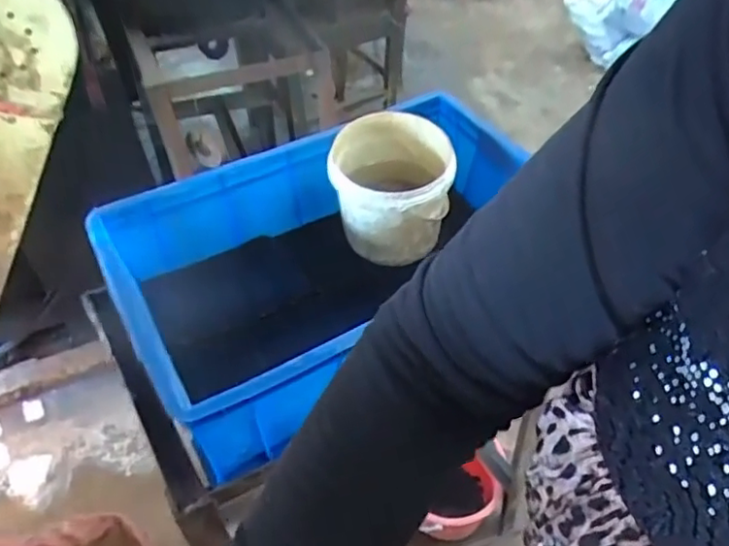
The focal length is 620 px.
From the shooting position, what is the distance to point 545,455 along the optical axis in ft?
0.833

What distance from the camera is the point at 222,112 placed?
1.796 m

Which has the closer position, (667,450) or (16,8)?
(667,450)

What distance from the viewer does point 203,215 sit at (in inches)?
32.94

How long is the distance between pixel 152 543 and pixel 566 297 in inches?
51.91

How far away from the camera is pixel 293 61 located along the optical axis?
1332mm

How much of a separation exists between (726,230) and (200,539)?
624mm

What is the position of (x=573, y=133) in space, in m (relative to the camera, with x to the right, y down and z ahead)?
(0.082, -0.055, 0.240)

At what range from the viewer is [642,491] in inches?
8.10

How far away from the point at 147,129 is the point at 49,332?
2.250ft

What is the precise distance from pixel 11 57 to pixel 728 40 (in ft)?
3.461

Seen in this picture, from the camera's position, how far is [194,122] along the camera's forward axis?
5.944ft

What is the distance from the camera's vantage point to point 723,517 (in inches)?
7.07

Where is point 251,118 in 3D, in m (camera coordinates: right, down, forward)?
(-0.380, -0.524, 2.145)

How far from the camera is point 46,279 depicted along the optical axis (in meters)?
1.379

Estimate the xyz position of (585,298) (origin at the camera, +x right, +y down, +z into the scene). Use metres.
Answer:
(0.088, 0.010, 0.242)

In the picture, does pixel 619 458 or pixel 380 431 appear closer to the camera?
pixel 619 458

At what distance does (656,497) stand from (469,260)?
0.116 m

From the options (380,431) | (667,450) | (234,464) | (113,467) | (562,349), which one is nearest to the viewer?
(667,450)

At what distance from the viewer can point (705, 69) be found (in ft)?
0.643

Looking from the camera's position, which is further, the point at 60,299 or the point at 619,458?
the point at 60,299

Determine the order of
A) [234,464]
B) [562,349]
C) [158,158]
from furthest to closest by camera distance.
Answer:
[158,158], [234,464], [562,349]

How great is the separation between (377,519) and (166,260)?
614 mm
